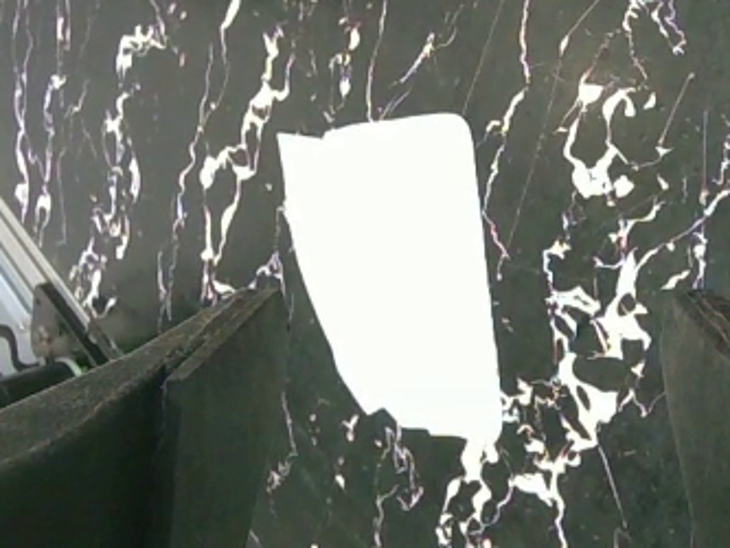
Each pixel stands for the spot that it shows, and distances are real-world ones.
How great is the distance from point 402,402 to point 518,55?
6.69 inches

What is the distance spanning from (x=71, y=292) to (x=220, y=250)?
225 mm

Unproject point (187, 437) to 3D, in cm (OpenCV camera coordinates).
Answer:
(-2.0, 1.8, 10.3)

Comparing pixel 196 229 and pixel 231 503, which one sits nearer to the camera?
pixel 231 503

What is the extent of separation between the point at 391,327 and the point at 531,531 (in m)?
0.105

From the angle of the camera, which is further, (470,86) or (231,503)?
(470,86)

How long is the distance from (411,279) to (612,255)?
0.107 m

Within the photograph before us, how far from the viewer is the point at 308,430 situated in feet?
1.519

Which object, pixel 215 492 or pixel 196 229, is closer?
pixel 215 492

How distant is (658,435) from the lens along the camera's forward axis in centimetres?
29.3

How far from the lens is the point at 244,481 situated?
12.5cm

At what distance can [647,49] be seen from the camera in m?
0.263

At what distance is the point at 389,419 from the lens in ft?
1.339

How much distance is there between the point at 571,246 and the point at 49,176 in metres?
0.467

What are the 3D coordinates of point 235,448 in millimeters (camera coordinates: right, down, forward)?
(-17, 23, 122)

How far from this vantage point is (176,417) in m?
0.100

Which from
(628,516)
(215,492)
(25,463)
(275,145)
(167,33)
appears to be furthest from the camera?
(167,33)

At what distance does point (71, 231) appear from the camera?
646mm

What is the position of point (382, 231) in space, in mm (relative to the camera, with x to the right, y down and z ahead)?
(8, -19, 383)

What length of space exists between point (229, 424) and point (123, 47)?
0.461 meters

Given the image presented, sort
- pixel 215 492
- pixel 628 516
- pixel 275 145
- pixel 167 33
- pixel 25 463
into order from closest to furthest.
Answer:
pixel 25 463, pixel 215 492, pixel 628 516, pixel 275 145, pixel 167 33

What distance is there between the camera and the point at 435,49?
33.5cm

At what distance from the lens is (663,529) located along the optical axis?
30.1cm
